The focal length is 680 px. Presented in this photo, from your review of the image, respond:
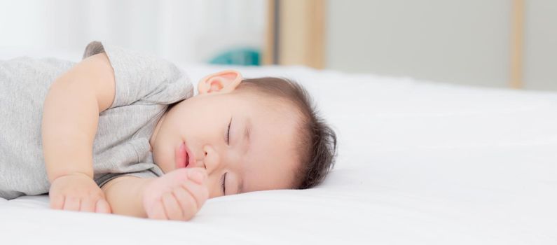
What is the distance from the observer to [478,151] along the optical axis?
1272 mm

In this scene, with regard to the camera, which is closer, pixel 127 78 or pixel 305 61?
pixel 127 78

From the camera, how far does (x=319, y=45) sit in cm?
378

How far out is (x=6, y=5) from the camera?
2.96 metres

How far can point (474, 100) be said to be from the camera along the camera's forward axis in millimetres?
1673

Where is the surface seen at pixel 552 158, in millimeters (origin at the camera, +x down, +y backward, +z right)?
(64, -1197, 483)

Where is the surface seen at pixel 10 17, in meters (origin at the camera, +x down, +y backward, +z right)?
(-0.46, -2.98, -1.18)

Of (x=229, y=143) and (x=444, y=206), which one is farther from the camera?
(x=229, y=143)

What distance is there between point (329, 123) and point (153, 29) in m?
2.10

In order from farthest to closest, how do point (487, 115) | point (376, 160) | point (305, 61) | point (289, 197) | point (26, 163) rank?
point (305, 61) → point (487, 115) → point (376, 160) → point (26, 163) → point (289, 197)

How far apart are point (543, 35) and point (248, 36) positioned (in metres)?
1.52

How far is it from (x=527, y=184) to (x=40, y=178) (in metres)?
0.73

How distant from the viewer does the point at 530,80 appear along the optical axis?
3174mm

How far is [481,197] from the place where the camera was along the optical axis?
96cm

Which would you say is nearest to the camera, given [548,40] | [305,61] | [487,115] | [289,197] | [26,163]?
[289,197]

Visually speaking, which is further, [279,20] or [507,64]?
[279,20]

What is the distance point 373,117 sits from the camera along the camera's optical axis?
60.2 inches

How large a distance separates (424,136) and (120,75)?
0.63 meters

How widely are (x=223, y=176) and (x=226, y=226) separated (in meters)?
0.32

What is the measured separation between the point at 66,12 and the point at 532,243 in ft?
9.03

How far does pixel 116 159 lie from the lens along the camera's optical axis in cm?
104

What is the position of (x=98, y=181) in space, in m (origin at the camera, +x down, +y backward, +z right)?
(0.09, -1.05, -0.28)

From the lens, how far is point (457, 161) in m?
1.20
